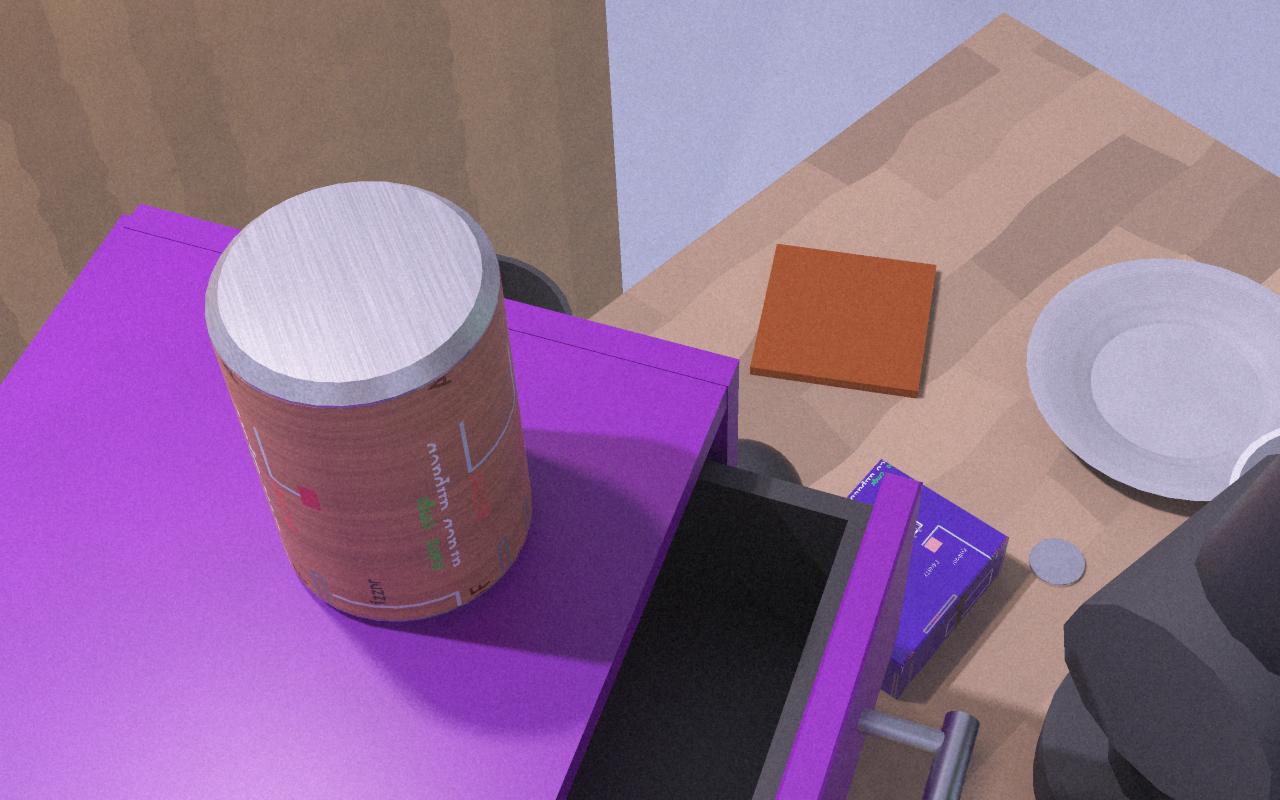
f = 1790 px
The depth at the can near (377,395) is 16.8 in.
The depth at the coin near (1056,562) is 30.9 in.
The depth at pixel (700,299) is 34.8 in.
The depth at the tile near (844,321) is 34.0 in.
The depth at the plate near (1159,372) is 33.2 in.
The depth at pixel (632,441) is 21.6 in.
Pixel (772,331) lies at roughly 33.9 in from the camera.
Measured from the camera, pixel (447,485) is 18.3 in away.
